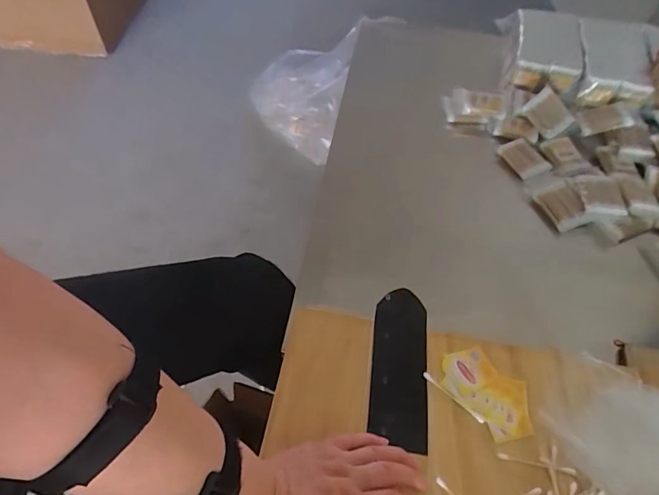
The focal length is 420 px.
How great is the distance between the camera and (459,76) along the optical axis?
1060mm

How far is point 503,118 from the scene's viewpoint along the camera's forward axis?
746 mm

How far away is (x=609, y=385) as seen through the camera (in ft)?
1.456

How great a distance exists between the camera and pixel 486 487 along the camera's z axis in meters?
0.394

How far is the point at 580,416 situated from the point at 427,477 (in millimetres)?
173

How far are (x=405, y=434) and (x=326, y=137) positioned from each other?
983 mm

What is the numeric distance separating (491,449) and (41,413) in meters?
0.385

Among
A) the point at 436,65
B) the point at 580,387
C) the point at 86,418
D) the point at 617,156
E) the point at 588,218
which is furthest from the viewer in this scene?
the point at 436,65

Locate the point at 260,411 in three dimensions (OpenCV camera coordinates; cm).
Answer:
(-9.2, 21.7, 56.1)

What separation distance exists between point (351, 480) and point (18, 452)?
252 millimetres

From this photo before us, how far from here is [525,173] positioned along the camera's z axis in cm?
69.6

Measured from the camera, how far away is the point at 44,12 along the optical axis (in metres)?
1.209

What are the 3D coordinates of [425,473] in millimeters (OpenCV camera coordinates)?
(92, 215, 401)

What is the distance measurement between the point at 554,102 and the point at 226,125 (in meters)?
1.103

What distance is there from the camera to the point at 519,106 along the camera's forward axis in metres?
0.747

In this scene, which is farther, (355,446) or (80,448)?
(355,446)

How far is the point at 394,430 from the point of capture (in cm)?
43.0

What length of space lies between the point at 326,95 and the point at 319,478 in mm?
1176

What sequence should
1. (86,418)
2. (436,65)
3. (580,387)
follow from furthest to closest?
(436,65), (580,387), (86,418)

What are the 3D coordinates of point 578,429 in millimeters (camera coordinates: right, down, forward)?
(251, 184, 426)

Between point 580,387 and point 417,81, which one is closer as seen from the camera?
point 580,387

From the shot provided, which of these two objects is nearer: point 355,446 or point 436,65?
point 355,446

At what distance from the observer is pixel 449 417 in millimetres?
434
